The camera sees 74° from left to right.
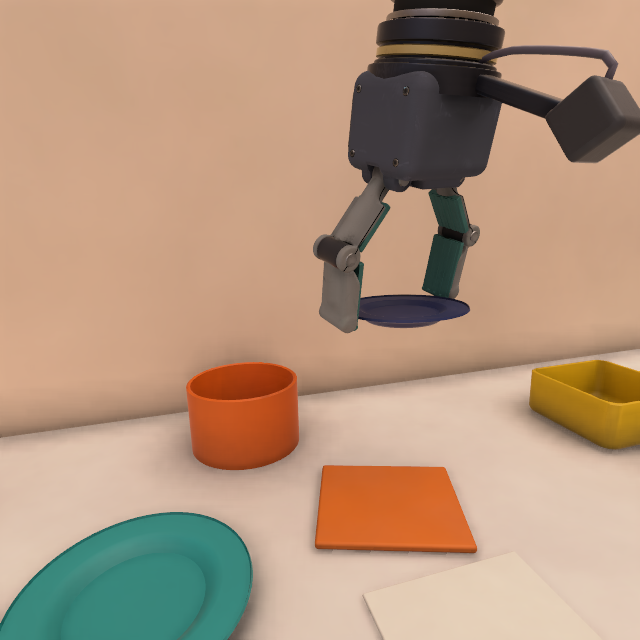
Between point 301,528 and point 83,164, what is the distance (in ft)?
1.094

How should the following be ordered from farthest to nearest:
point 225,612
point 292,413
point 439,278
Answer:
point 292,413 → point 439,278 → point 225,612

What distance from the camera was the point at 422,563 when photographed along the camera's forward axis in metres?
0.227

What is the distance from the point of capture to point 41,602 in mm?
196

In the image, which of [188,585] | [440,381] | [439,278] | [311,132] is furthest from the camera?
[440,381]

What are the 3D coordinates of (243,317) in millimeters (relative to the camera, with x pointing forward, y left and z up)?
(421, 76, 2)

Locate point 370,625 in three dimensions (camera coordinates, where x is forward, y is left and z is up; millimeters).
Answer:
(193, -23, -140)

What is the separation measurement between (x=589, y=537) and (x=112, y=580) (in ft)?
0.860

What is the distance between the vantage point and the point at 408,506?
0.266m

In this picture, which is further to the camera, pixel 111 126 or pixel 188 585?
pixel 111 126

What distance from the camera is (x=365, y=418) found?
1.306ft

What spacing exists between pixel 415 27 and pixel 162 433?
13.87 inches

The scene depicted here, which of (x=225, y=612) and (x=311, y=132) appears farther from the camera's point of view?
(x=311, y=132)

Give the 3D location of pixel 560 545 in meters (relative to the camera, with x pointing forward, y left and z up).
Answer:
(0.238, -0.135, -0.127)

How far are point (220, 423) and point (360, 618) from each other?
0.160 meters

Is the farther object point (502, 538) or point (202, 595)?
point (502, 538)

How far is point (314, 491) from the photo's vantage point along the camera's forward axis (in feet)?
0.955

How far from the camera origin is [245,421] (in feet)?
1.021

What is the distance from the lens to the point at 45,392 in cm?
38.3

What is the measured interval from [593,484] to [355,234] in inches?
9.45

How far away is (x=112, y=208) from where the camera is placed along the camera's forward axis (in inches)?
14.51

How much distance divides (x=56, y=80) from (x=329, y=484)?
0.378m

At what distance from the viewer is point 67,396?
38.9 cm
